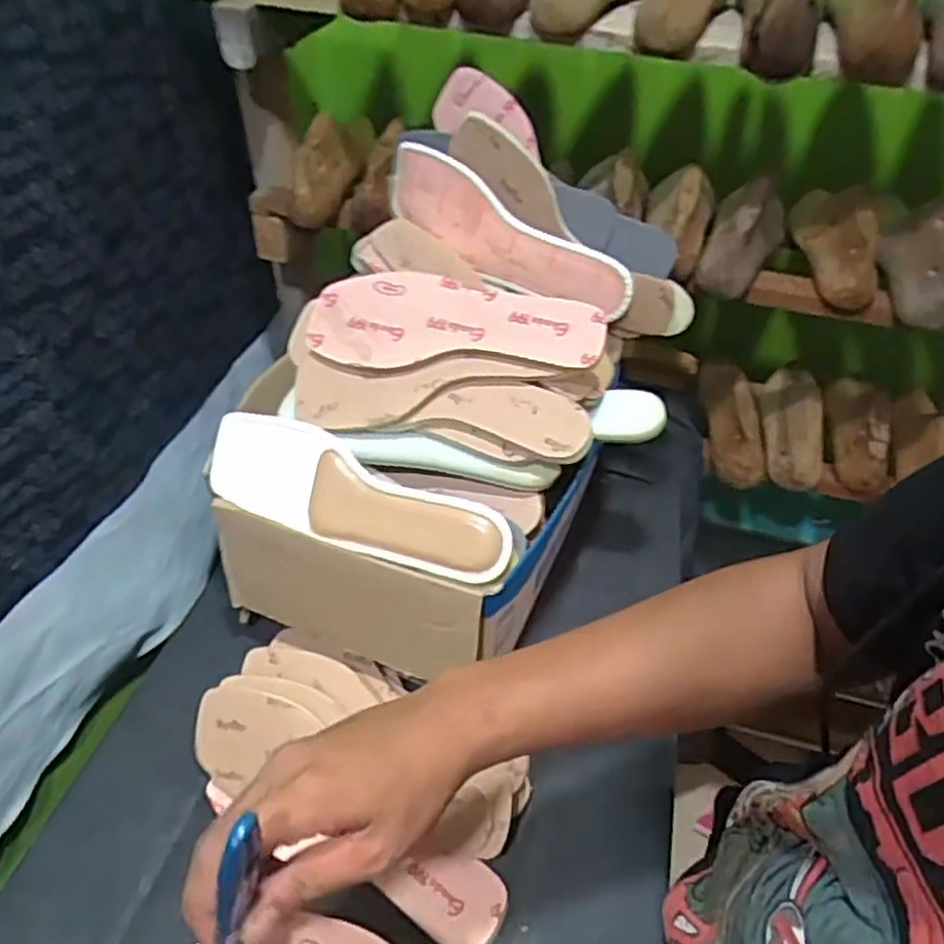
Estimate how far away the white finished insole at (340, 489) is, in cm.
57.0
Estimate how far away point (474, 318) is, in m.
0.578
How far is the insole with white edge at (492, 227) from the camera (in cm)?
65.5
